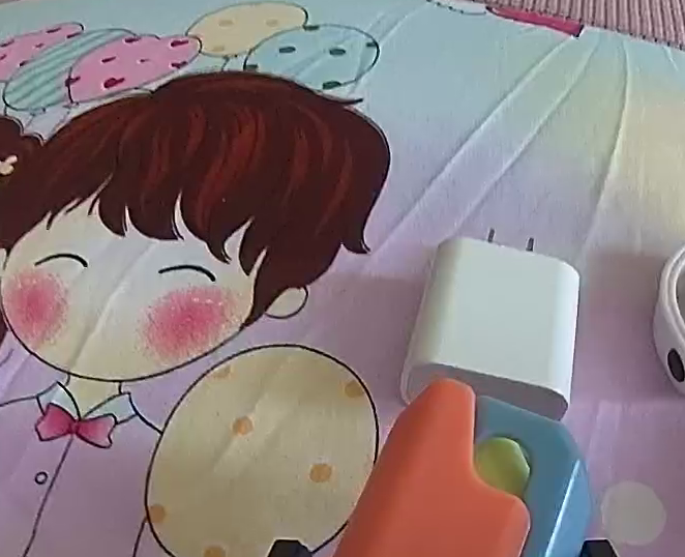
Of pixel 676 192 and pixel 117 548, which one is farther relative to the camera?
pixel 676 192

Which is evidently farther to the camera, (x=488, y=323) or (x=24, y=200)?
(x=24, y=200)

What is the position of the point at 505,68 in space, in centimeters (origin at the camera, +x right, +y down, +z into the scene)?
(6.9, -9.6, 26.8)

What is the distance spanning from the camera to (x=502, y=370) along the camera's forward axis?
5.85 inches

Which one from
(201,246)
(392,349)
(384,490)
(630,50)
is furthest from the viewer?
(630,50)

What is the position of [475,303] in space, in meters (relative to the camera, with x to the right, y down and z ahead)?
(0.034, 0.006, 0.160)

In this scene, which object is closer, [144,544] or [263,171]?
[144,544]

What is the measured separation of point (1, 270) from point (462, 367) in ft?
0.533

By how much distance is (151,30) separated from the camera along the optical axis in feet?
0.998

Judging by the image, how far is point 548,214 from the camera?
209mm

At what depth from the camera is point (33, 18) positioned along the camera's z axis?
0.343 m

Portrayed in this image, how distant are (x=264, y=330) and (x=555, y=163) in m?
0.123

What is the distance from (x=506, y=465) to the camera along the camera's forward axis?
107 mm

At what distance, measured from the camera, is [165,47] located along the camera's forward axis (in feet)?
0.947

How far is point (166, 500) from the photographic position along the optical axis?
157 millimetres

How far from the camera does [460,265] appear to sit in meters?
0.167

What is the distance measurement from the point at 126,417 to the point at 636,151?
0.208 m

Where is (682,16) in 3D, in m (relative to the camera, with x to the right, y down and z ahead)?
(0.208, -0.181, 0.345)

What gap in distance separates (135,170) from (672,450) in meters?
0.205

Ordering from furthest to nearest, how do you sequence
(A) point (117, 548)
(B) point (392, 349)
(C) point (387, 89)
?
1. (C) point (387, 89)
2. (B) point (392, 349)
3. (A) point (117, 548)

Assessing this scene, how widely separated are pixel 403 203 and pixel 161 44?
0.536ft

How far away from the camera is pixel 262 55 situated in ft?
0.906

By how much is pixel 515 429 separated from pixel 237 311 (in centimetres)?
10.2
